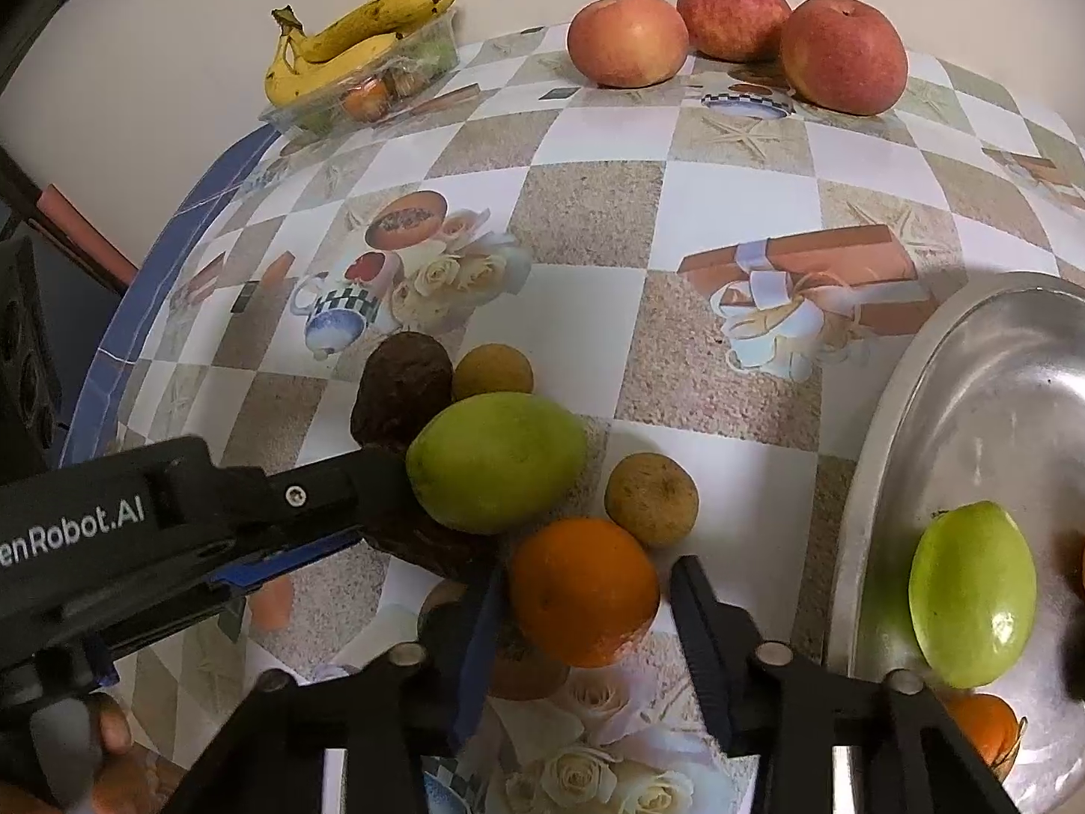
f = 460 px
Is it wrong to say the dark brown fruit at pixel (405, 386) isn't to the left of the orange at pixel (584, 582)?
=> Yes
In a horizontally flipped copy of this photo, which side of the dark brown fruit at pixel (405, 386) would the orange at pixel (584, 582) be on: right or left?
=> Left
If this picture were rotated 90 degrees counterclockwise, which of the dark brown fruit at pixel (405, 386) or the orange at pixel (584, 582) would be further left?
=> The dark brown fruit
